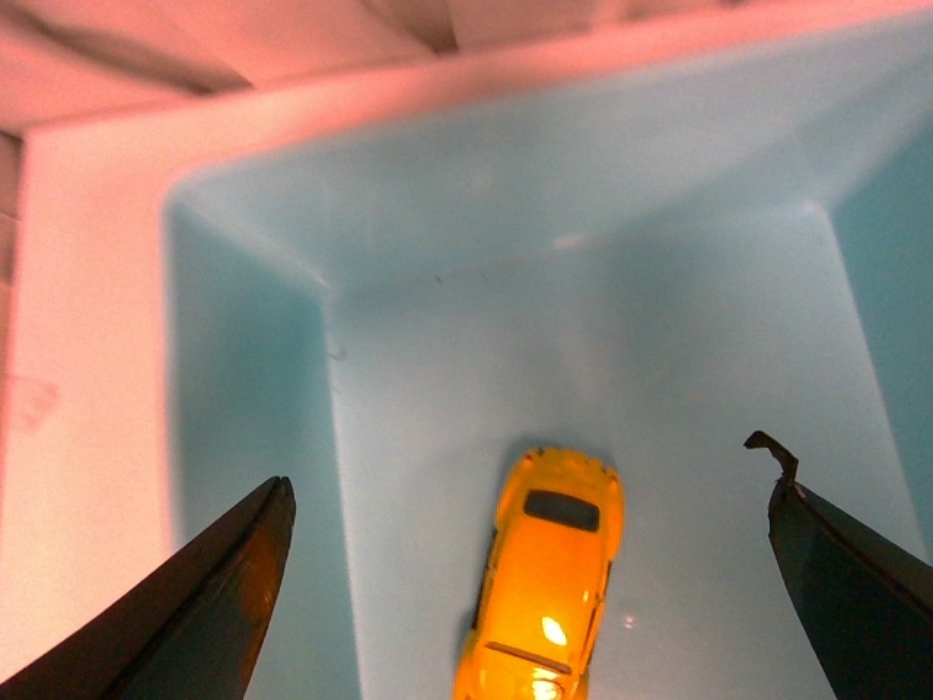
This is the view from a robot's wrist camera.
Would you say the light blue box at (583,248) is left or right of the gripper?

right

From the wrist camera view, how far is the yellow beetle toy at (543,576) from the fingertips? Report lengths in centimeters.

10.9 cm

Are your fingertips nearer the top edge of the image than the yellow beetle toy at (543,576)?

yes

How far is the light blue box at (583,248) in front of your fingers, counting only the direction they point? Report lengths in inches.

6.4 in

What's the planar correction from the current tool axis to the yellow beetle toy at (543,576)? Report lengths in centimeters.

1.7 cm right; 9.2 cm down

